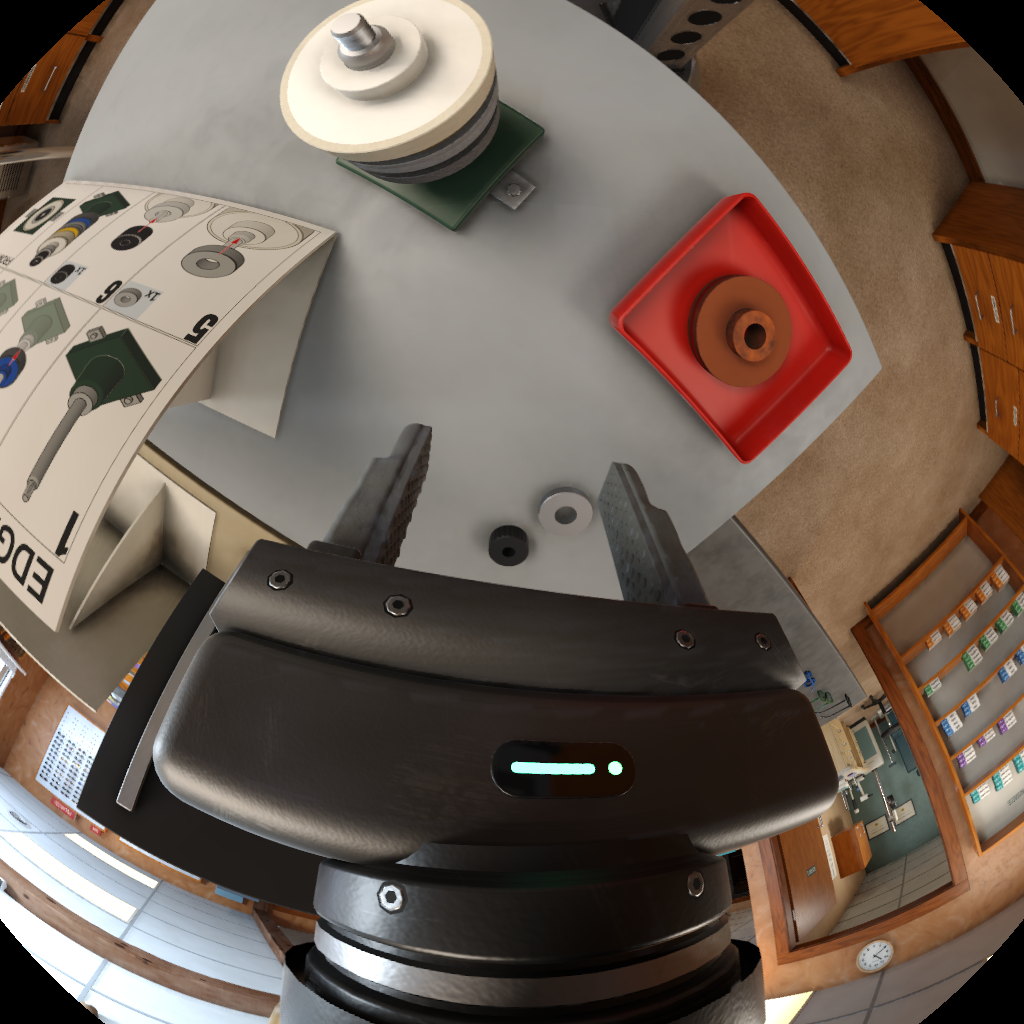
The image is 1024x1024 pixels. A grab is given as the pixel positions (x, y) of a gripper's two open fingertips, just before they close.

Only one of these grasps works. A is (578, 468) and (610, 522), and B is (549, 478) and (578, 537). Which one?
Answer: B

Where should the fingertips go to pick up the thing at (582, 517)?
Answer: [[527, 516], [602, 502]]

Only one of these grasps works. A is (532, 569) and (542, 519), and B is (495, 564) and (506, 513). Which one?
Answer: B

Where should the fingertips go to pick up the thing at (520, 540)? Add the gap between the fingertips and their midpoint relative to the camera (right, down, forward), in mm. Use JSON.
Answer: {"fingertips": [[478, 540], [538, 542]], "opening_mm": 58, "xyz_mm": [-3, 29, 382]}

